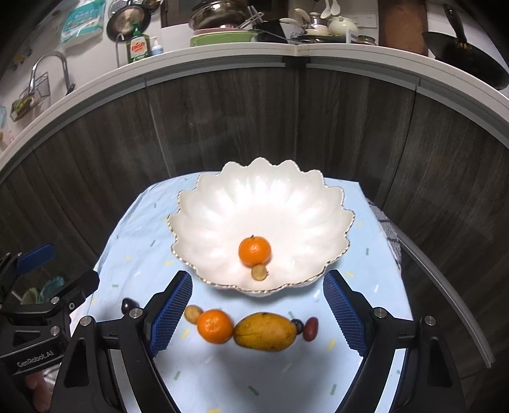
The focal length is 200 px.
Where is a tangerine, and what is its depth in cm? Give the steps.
Location: (255, 251)
Endpoints: (238, 254), (270, 245)
Apparent span = √((270 − 238)² + (254 − 245)²) = 33 px
Physical span ≈ 4.6 cm
Distance = focal length × physical span ÷ apparent span = 200 × 4.6 ÷ 33 = 27.9 cm
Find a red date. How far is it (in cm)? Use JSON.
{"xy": [310, 331], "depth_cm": 20.6}
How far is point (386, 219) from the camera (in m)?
0.35
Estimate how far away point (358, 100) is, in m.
0.35
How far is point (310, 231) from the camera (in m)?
0.33
